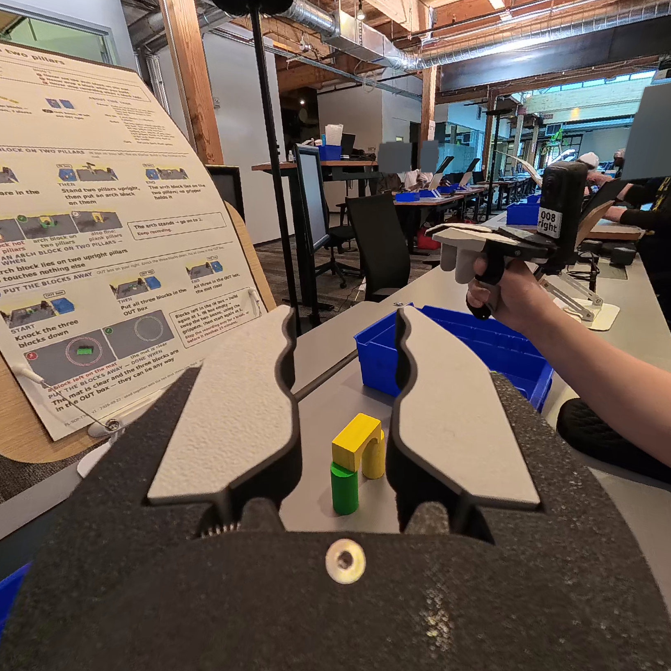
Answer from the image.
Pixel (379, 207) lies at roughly 63.9 inches from the camera.
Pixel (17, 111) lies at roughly 13.9 inches from the camera.
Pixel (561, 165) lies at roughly 13.5 inches from the camera.
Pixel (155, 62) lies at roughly 147.9 inches from the camera.
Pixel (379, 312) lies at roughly 37.1 inches from the camera.
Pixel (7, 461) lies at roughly 60.5 inches from the camera.
